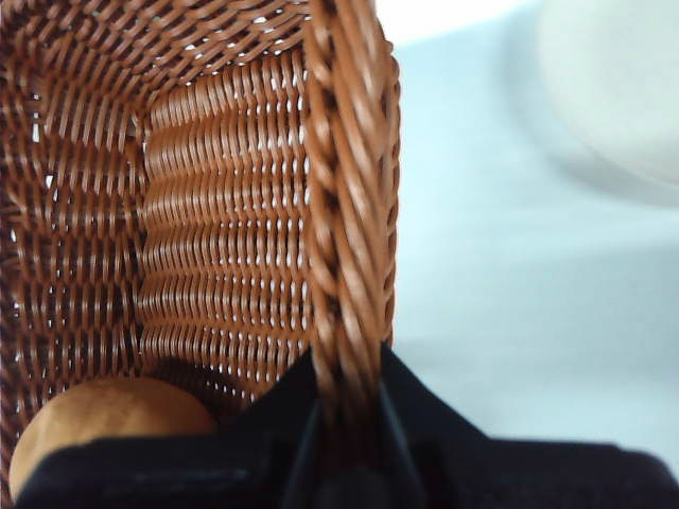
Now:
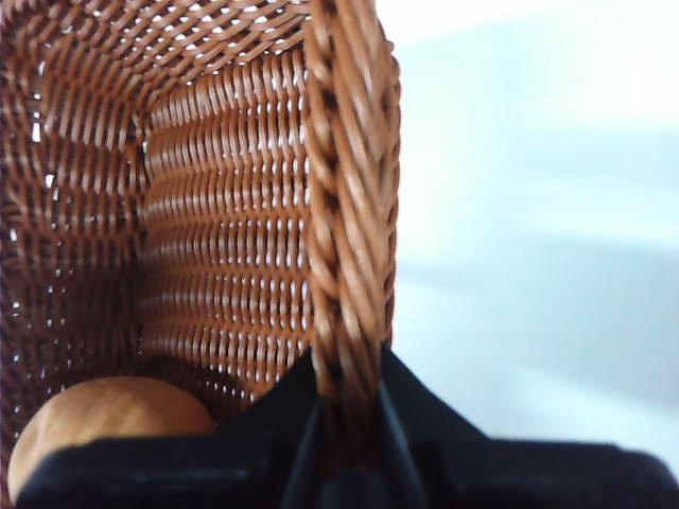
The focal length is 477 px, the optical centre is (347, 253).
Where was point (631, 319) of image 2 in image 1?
hidden
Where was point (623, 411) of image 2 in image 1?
hidden
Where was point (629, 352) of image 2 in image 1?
hidden
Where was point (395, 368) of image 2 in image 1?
on the gripper
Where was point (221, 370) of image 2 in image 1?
moved
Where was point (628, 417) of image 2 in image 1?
hidden
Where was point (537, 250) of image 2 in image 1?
hidden
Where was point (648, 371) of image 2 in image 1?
hidden
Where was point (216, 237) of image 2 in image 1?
moved
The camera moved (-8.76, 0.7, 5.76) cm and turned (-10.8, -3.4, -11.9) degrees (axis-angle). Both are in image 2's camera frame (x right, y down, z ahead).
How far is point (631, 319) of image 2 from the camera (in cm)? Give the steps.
In image 1: hidden, so can't triangulate
Depth: about 22.6 cm
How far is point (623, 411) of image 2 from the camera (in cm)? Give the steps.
In image 1: hidden, so can't triangulate
Depth: about 22.1 cm
